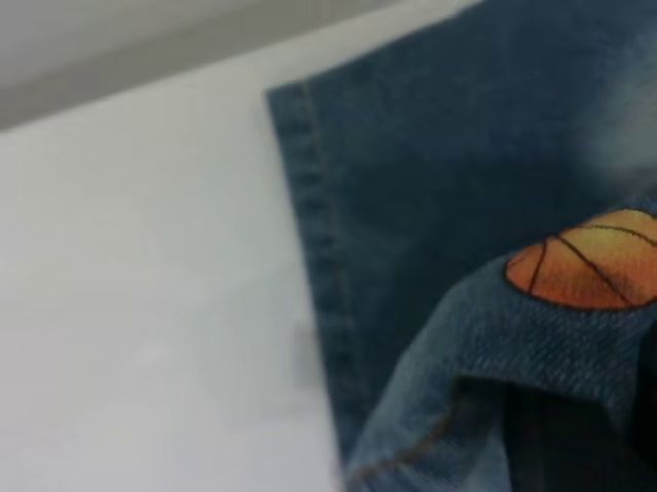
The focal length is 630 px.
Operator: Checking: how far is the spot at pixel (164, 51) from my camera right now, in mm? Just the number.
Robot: 287
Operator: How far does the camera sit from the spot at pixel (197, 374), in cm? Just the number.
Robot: 27.9
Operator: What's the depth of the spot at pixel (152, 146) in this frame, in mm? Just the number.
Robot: 284
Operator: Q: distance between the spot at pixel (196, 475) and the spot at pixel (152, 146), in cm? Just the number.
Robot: 14.8
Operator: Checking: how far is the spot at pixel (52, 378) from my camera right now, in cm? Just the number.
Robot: 28.8
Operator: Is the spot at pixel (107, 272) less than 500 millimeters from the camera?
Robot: yes
